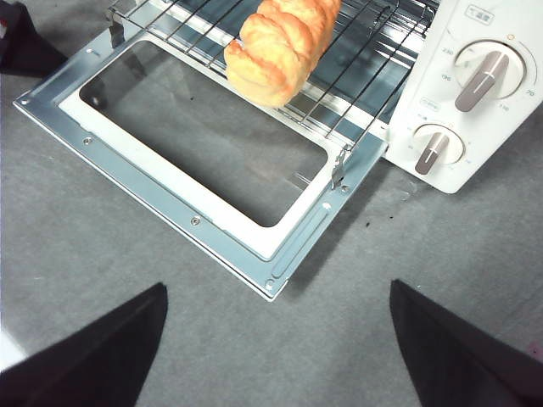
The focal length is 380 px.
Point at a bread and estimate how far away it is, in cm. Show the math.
Pixel: (285, 37)
Edge pixels: (248, 18), (315, 64)
Size in pixels = √((315 − 248)² + (64 − 18)²) = 81 px
True size ≈ 5.7 cm
Depth = focal length × true size / size in pixels = 380 × 5.7 / 81 = 26.7 cm
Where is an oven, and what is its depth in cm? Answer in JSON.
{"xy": [419, 85], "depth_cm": 24.9}
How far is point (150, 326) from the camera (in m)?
0.108
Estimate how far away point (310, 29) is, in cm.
27.1
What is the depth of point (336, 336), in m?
0.300
